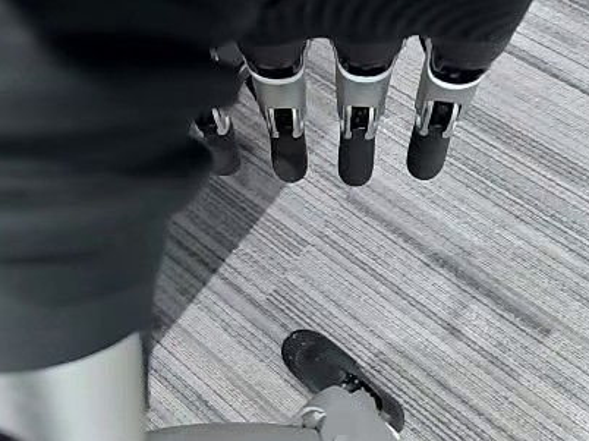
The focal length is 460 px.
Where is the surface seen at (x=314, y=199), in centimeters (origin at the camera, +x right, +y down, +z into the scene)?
(2.8, -2.9, 66.9)

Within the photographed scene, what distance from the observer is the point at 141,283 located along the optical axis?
0.06m

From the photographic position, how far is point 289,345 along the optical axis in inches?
23.15

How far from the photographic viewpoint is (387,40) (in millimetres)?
93

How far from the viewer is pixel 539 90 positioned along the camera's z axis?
65.9 cm

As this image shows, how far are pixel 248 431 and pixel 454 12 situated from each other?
0.693ft

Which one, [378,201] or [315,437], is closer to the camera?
[315,437]

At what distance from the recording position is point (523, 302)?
0.56m

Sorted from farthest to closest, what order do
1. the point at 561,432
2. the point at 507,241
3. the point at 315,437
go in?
the point at 507,241 > the point at 561,432 > the point at 315,437

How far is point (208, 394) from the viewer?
605mm

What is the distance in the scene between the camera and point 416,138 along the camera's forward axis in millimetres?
167

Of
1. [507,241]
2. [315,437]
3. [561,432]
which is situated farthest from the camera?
[507,241]

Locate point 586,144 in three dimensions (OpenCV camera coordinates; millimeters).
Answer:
(399, -104, 619)

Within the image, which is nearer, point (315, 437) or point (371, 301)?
point (315, 437)

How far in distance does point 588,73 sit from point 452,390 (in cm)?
48.7

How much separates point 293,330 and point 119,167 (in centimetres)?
57.6

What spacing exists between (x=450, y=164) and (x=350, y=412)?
0.40 meters

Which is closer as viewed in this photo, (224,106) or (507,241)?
(224,106)

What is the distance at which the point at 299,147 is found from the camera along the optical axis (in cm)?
17.9

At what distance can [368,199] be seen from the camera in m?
0.65

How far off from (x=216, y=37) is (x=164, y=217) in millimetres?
25

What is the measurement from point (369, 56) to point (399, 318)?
50.5 cm

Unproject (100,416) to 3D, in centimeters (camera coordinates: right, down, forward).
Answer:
(-2.8, 2.8, 6.6)
